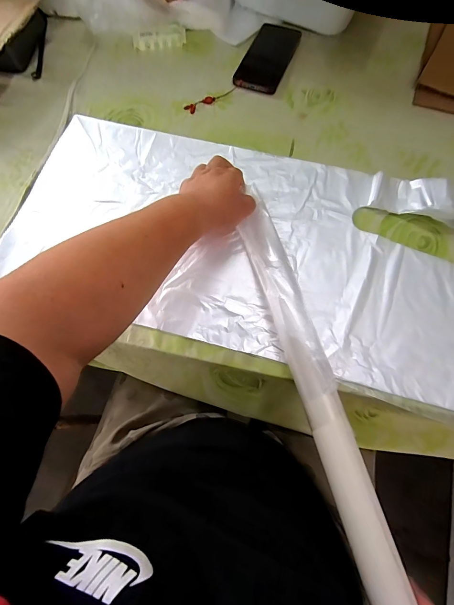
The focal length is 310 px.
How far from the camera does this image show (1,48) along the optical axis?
1.595 ft

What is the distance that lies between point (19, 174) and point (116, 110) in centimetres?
18.8

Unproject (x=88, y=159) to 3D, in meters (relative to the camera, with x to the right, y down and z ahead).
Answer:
(-0.215, -0.221, 0.473)

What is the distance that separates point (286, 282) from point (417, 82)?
0.445 m

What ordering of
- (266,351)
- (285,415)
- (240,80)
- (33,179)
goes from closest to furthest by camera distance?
(266,351) → (285,415) → (33,179) → (240,80)

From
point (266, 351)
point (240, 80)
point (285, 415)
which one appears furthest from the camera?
point (240, 80)

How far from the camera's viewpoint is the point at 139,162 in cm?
47.2

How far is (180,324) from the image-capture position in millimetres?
388

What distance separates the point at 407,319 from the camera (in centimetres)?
37.7

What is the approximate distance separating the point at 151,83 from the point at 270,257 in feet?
1.311

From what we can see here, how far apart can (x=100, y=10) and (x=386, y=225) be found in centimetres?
60.9

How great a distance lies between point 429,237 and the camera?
1.367 ft

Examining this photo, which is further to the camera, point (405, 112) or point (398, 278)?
point (405, 112)

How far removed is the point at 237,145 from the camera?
484 millimetres

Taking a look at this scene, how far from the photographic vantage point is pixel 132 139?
487mm

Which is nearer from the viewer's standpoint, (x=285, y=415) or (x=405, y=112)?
(x=285, y=415)

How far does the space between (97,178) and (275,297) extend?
1.078 ft

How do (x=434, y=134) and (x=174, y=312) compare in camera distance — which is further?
(x=434, y=134)

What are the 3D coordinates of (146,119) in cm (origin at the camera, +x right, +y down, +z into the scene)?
(-13.2, -30.3, 50.5)

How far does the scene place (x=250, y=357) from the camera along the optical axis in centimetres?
36.9

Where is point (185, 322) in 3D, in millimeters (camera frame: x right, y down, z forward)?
(-53, 25, 389)

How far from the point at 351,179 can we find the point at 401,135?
0.117 meters

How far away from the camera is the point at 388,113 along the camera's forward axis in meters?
0.489
